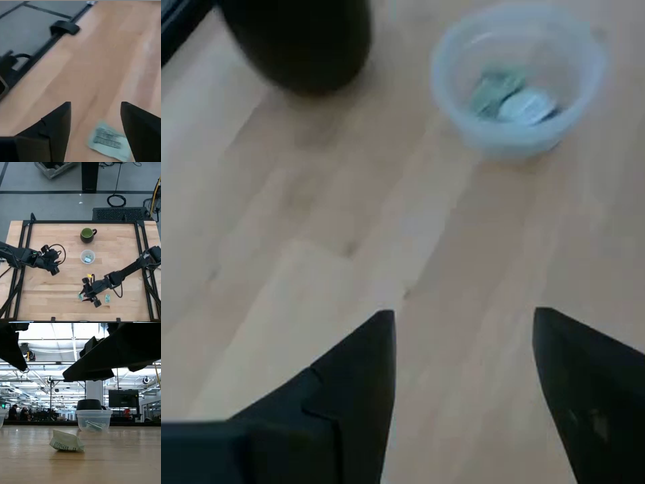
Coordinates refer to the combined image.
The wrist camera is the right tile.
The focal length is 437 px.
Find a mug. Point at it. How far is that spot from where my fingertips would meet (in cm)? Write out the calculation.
Where the fingertips would meet: at (461, 322), depth ~ 11.0 cm
Mug: at (297, 39), depth ~ 28.2 cm
Ahead = object depth - fingertip depth = 28.2 - 11.0 = 17.2 cm
Right of the fingertips ~ -9.1 cm
Down from the fingertips ~ -15.3 cm
Distance = sqrt(ahead**2 + right**2 + down**2) = sqrt(17.2**2 + (-9.1)**2 + (-15.3)**2) = 24.8 cm
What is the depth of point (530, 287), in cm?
27.0
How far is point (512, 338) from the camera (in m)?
0.260
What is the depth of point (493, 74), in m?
0.324
